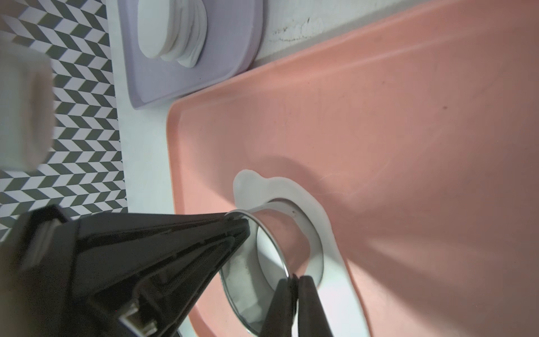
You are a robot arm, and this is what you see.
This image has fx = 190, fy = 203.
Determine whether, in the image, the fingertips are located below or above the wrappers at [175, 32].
below
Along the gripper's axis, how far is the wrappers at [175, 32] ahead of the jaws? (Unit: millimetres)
115 mm
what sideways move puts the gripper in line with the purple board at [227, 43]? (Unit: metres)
0.046 m left
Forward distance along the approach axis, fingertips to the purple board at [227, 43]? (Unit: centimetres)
11.2 cm
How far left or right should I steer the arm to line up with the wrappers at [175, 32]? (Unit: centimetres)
8.7 cm left
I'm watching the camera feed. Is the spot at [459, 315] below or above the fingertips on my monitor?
below
